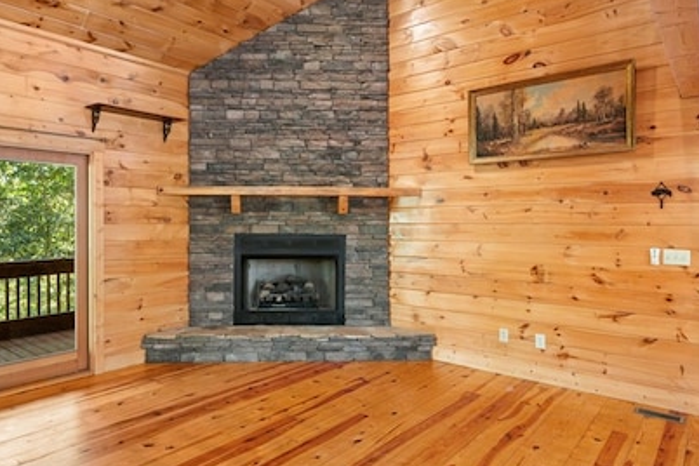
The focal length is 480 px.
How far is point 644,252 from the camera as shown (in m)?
3.87

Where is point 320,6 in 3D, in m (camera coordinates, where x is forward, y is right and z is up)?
(4.93, -0.32, 2.35)

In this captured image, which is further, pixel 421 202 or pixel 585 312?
pixel 421 202

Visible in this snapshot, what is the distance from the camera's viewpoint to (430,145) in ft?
15.7

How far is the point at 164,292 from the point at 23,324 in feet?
4.09

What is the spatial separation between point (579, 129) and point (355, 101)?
2065 mm

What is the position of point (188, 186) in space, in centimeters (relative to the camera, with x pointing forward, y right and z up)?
(464, -160, 46)

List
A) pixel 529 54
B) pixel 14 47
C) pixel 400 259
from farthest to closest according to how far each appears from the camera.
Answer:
pixel 400 259 → pixel 529 54 → pixel 14 47

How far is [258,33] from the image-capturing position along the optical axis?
4827 mm

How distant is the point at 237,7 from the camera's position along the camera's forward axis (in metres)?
4.36

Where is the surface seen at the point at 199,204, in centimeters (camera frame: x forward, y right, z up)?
(486, -157, 30)

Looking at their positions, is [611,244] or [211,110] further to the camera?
[211,110]

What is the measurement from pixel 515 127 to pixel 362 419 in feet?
8.89

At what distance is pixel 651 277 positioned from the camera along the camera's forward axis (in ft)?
12.6

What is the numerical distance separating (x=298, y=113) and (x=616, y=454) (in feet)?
12.3

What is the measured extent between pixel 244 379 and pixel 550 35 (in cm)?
384

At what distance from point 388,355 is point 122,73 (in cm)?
363

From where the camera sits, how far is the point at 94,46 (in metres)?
3.97

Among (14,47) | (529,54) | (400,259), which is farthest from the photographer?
(400,259)

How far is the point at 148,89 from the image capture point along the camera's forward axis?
14.6 feet

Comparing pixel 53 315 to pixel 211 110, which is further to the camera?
pixel 211 110

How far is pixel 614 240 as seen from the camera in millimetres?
3983

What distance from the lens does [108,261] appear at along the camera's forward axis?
13.9 ft
